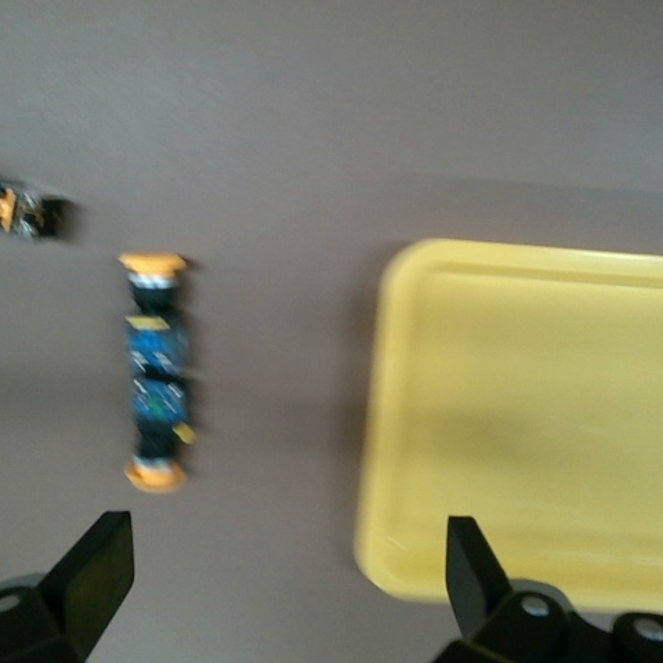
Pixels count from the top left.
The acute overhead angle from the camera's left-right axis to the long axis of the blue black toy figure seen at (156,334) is 84 degrees.
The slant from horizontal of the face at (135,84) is 0 degrees.
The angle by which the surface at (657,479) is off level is 0 degrees.
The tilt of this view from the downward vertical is 12 degrees.
